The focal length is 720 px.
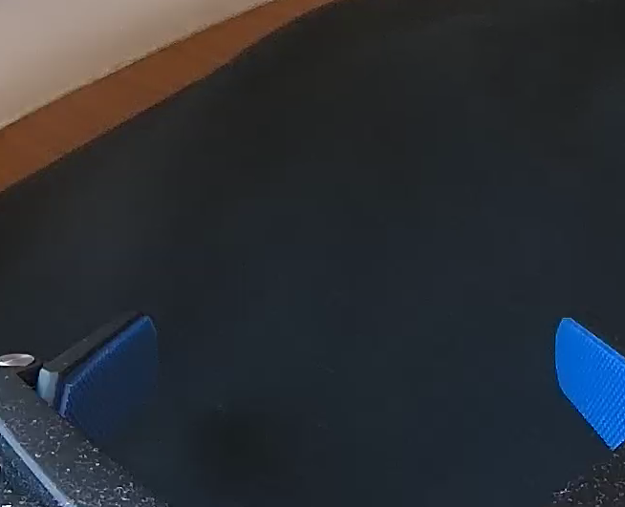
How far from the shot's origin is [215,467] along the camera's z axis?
148mm

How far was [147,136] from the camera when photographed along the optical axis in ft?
0.84

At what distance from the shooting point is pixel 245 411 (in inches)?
6.53

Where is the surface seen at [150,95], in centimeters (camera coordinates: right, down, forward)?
(-7.8, -7.4, 32.8)

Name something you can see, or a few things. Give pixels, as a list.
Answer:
- black garment [390, 146]

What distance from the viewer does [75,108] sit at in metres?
0.32

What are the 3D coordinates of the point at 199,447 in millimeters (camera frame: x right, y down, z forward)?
(-25, 43, 153)

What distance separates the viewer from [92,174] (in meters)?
0.24

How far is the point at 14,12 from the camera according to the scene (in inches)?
11.22

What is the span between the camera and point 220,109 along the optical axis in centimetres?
26.6

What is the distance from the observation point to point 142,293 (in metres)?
0.20

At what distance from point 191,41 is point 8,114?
0.12 metres
